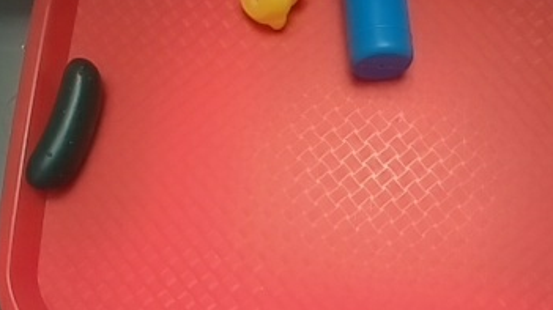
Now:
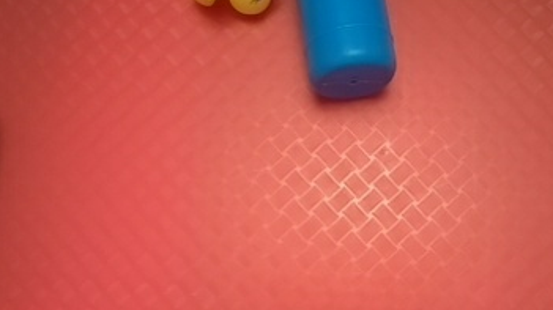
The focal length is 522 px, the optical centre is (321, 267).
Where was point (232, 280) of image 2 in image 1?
[281, 209]
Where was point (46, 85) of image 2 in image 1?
[148, 58]
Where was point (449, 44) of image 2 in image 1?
[451, 43]
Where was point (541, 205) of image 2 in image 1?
[513, 165]
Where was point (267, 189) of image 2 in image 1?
[310, 143]
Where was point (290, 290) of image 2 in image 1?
[324, 218]
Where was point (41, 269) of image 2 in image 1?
[139, 195]
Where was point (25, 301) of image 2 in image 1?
[125, 218]
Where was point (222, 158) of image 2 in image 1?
[279, 119]
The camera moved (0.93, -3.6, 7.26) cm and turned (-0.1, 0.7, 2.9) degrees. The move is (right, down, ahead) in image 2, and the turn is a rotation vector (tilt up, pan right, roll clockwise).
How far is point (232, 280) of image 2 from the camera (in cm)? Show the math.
In image 1: (281, 209)
Lens distortion: small
Without the rotation = (281, 209) rotated by (0.1, -0.7, -2.9) degrees = (272, 210)
Disparity in y = 210 - 280 = -70 px
Pixels from centre = 210 - 267 = -57 px
Depth = (focal length * move down - pixels from centre * move ahead) / disparity = (522 * (-3.6) - (-57) * 7.26) / (-70) = (-1879.2 - (-413.82)) / (-70) = -1465.38 / (-70) = 20.9 cm
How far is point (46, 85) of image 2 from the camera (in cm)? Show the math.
In image 1: (148, 58)
Lens distortion: too large to triangulate
Depth by eye: about 21.3 cm
